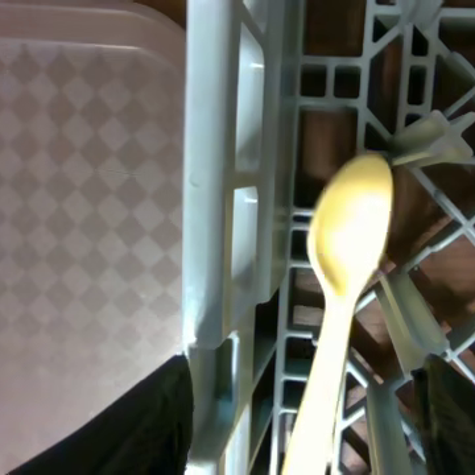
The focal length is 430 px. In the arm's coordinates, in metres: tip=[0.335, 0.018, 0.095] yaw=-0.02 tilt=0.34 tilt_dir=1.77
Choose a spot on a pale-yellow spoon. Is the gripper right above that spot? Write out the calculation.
Pale-yellow spoon: at (345, 257)
Spot straight below the gripper: (317, 291)
Gap right in the image ≈ 0.012 m
Gap up in the image ≈ 0.021 m
Image right, in the arm's axes = (cos(yaw), sin(yaw)) = (cos(-0.02), sin(-0.02)) = (1.000, -0.020)
Image up, in the arm's axes = (-sin(yaw), cos(yaw)) = (0.020, 1.000)
Move = gap right * image right + gap up * image up = 0.012 * (1.000, -0.020) + 0.021 * (0.020, 1.000) = (0.012, 0.021) m
Goal = tip + move = (0.335, 0.018) + (0.012, 0.021) = (0.347, 0.039) m
Distance to move = sqrt(0.012^2 + 0.021^2) = 0.024 m
Lined up (within 0.02 m)? 0.024 >= 0.02, so no
